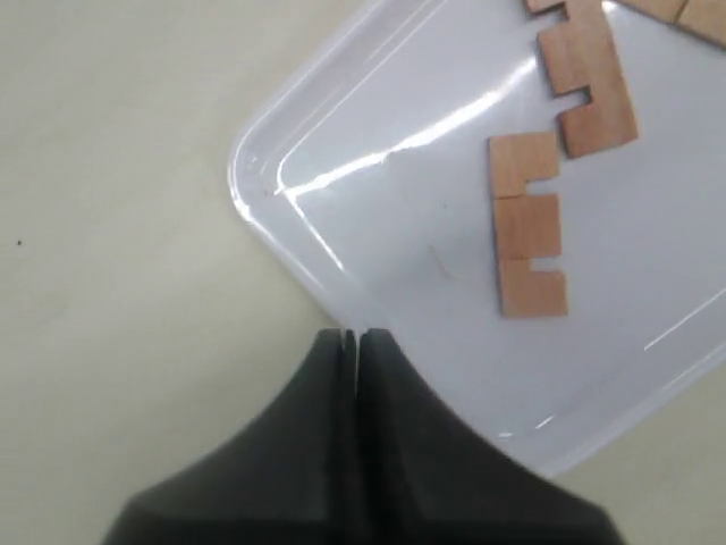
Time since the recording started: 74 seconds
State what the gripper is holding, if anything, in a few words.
nothing visible

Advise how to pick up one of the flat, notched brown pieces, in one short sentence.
Grip it gently by its opposite edges, since it is thin and lies flat.

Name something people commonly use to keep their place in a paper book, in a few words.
a bookmark

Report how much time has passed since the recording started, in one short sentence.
74 seconds have passed since the recording started.

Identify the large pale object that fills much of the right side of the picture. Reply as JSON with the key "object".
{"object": "white tray"}

Ranking point (149, 128) and point (17, 505) by distance from the camera, which comes out farther?
Point (17, 505)

